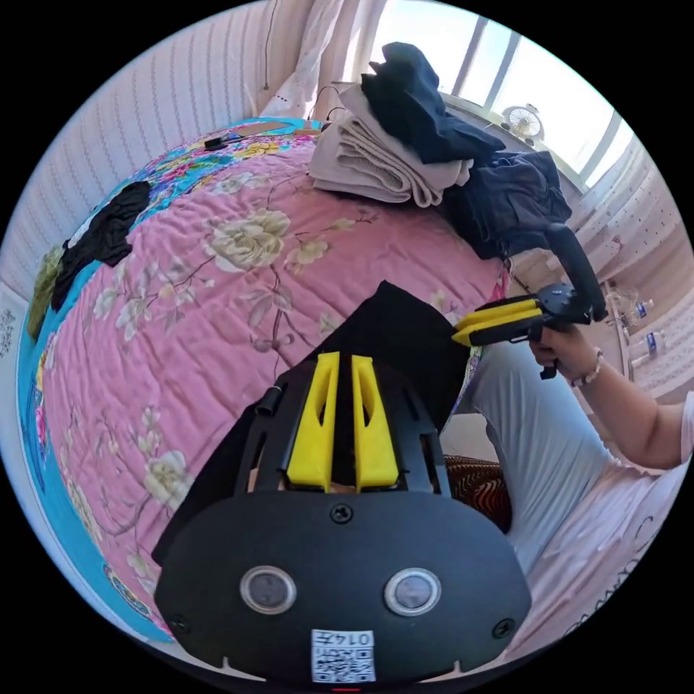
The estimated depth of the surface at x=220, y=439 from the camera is 25.6 centimeters.
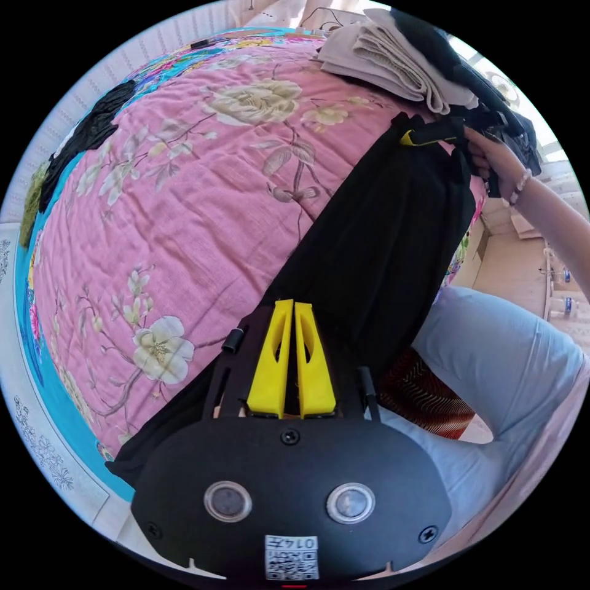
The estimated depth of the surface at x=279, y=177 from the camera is 21.7 centimeters.
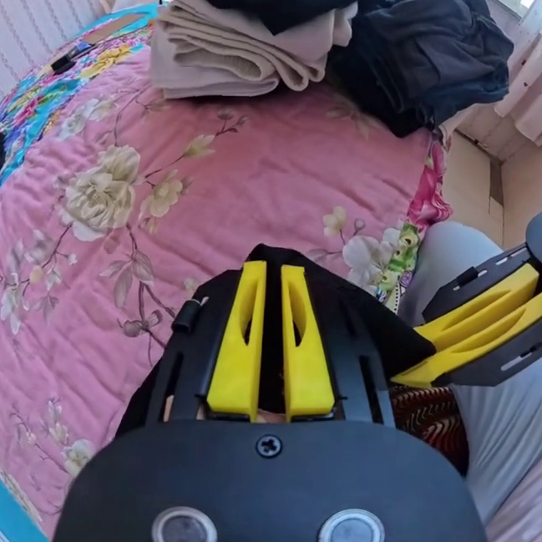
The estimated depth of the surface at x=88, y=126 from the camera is 43.1 centimeters.
